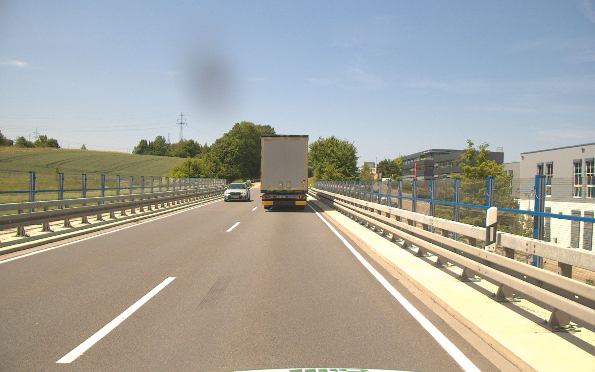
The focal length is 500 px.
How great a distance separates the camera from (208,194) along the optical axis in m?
43.4

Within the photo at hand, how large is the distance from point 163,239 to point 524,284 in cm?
1039

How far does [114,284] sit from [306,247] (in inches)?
215

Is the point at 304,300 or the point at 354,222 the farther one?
the point at 354,222

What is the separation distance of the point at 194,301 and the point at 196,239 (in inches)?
287

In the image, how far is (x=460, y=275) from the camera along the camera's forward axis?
26.9ft

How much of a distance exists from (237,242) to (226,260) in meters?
3.02

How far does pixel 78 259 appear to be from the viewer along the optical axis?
1022 centimetres

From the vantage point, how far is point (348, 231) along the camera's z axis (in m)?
16.4

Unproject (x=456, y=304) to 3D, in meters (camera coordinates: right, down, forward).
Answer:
(1.95, 1.46, 6.32)

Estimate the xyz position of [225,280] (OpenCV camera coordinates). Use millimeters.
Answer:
(-1252, 1512, 8183)

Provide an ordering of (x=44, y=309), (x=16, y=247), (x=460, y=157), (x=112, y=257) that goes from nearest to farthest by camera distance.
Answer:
(x=44, y=309)
(x=112, y=257)
(x=16, y=247)
(x=460, y=157)

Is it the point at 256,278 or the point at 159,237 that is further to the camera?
the point at 159,237

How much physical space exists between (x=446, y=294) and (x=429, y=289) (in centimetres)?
40

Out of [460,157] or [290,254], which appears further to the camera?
[460,157]

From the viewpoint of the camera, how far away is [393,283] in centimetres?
797

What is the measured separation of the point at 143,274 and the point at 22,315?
2.78 m

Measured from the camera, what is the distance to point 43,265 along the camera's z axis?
9620 mm

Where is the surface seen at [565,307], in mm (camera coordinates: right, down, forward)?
(2421, 1090, 4612)

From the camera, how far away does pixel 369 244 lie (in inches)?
497

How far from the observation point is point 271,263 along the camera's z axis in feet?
32.3

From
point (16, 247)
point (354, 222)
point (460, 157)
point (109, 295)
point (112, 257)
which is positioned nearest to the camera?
point (109, 295)

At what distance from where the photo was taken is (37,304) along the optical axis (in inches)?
255
